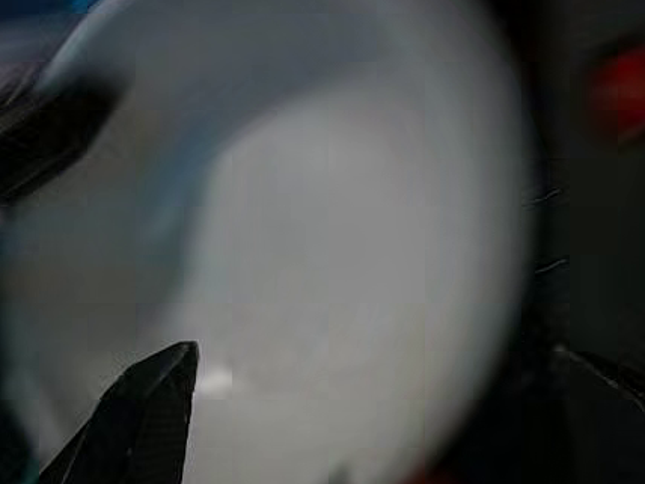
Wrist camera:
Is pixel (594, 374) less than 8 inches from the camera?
Yes
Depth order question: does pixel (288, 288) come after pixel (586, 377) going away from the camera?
Yes
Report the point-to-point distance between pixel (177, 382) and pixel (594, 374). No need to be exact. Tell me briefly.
~3 inches
